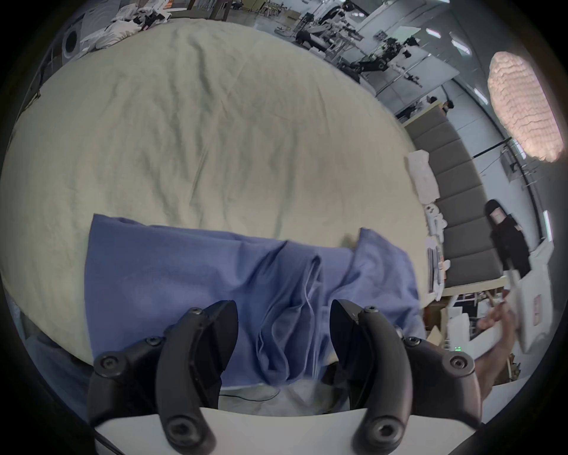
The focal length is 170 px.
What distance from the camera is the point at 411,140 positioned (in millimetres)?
843

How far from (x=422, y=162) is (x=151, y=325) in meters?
0.888

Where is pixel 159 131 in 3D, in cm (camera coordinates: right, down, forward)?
(-14.5, -11.1, 13.8)

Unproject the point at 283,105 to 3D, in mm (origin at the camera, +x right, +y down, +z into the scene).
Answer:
(-2, -222, 251)

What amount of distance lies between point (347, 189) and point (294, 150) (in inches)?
4.35

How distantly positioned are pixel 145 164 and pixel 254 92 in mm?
216

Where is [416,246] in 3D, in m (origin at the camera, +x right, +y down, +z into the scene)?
(0.386, 0.055, 0.393)

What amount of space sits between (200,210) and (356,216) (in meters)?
0.232

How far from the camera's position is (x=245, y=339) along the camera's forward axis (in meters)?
0.130

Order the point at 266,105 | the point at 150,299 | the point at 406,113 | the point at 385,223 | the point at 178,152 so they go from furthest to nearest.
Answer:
the point at 406,113 → the point at 385,223 → the point at 266,105 → the point at 178,152 → the point at 150,299

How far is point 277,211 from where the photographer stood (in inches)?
7.49

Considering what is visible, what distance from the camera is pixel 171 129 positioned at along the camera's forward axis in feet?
0.477

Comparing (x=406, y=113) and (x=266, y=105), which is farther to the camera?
(x=406, y=113)

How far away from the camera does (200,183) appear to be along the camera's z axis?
15.3 cm

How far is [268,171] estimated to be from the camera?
0.198 metres

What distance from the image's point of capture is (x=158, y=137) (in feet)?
0.447

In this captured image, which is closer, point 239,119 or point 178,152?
point 178,152

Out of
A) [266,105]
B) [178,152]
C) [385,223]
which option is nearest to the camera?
[178,152]

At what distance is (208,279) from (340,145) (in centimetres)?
32.5

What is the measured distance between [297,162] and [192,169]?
5.49 inches

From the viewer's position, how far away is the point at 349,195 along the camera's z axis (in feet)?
0.878

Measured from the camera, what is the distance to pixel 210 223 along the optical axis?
0.150 meters

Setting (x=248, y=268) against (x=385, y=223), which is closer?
(x=248, y=268)
